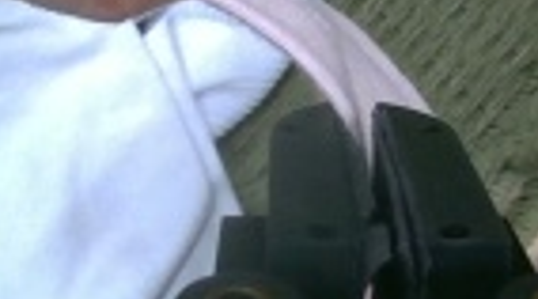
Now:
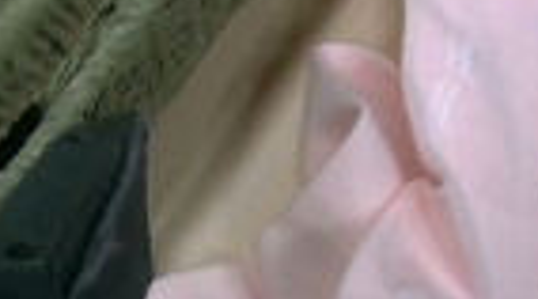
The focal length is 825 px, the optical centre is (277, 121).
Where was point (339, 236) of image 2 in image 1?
out of view
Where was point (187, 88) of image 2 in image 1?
hidden
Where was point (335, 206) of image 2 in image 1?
out of view
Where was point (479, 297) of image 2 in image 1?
out of view
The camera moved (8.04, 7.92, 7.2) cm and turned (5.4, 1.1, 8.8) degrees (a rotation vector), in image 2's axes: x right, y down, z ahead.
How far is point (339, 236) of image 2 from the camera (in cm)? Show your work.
Same point in image 1: out of view, so can't triangulate
Depth by eye: about 20.3 cm
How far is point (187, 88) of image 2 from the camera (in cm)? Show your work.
Same point in image 1: hidden, so can't triangulate
Depth by eye: about 24.1 cm
